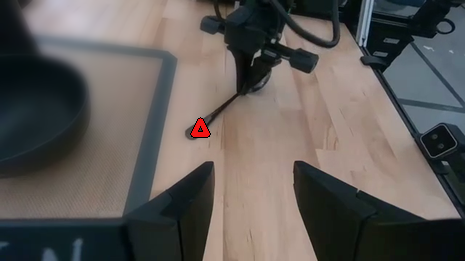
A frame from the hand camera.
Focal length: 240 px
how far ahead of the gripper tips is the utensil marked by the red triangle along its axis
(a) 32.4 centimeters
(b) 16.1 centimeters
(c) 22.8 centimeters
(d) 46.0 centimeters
c

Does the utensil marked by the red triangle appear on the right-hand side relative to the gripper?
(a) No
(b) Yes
a

